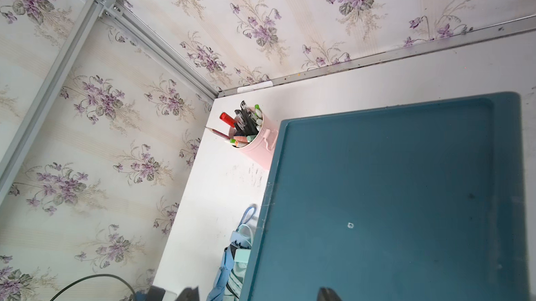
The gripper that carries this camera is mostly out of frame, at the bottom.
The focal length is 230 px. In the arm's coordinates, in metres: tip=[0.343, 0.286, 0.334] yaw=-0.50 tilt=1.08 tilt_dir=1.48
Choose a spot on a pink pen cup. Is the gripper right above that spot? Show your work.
Pink pen cup: pixel (261, 148)
Where the gripper would land: (336, 299)
Gap right in the picture ~ -0.169 m
Gap up in the picture ~ 0.262 m
Picture right, in the arm's axes = (cos(yaw), sin(yaw)) = (cos(-0.50), sin(-0.50)) = (0.878, -0.479)
Picture up, in the arm's axes = (-sin(yaw), cos(yaw)) = (0.479, 0.878)
Move = gap right * picture right + gap up * picture up = -0.169 * (0.878, -0.479) + 0.262 * (0.479, 0.878) = (-0.023, 0.311) m
Goal = tip + move = (0.343, 0.286) + (-0.023, 0.311) = (0.320, 0.597) m
Distance to move = sqrt((-0.023)**2 + 0.311**2) = 0.312 m
Lined up (within 0.02 m)? 0.312 >= 0.02, so no
